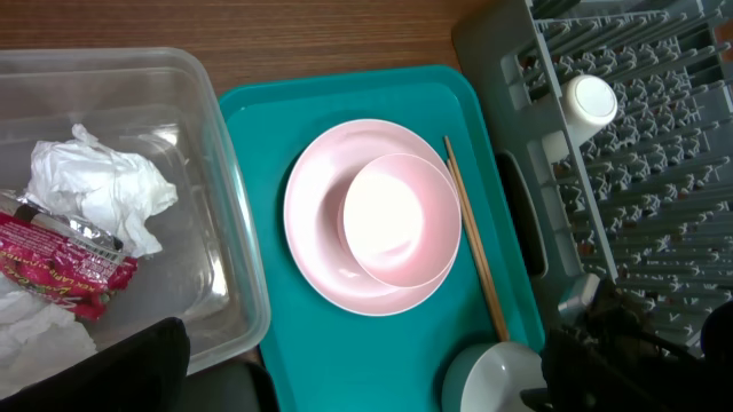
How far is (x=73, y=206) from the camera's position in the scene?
243 mm

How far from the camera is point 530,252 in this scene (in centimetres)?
43.5

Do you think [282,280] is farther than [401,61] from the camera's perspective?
No

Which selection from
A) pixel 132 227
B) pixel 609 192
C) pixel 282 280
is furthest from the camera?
pixel 609 192

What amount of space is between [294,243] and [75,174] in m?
0.162

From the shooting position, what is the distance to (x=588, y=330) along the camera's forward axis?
0.912ft

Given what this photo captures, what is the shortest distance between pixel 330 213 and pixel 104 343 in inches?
7.82

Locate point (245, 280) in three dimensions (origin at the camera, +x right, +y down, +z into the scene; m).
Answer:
(-0.080, 0.049, 0.243)

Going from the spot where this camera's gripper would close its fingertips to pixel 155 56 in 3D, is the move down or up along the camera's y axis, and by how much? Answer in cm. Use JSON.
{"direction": "up", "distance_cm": 12.3}

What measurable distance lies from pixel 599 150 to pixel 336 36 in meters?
0.388

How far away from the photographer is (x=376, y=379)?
351 millimetres

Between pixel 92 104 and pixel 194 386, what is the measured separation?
0.720 ft

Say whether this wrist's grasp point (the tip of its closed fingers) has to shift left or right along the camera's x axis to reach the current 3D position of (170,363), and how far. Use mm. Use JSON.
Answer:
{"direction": "left", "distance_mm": 45}

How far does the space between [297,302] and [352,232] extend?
0.080m

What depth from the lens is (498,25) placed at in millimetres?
403

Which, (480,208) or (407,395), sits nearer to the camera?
(407,395)

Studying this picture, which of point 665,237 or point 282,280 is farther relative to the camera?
point 665,237

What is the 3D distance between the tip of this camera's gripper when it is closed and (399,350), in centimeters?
29.2

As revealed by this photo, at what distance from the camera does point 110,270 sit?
23.9 cm

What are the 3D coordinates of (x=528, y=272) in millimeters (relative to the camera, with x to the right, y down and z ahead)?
(193, 79, 444)

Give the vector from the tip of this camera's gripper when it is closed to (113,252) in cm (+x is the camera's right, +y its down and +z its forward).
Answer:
(-16.3, -0.4, 14.3)

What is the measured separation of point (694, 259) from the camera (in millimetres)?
491

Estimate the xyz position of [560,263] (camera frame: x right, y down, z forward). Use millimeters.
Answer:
(212, 63, 408)

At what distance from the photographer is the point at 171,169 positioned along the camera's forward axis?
0.302 meters

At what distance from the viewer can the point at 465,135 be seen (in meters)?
0.434

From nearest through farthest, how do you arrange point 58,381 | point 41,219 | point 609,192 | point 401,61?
point 58,381
point 41,219
point 401,61
point 609,192

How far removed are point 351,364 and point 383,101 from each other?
26.5cm
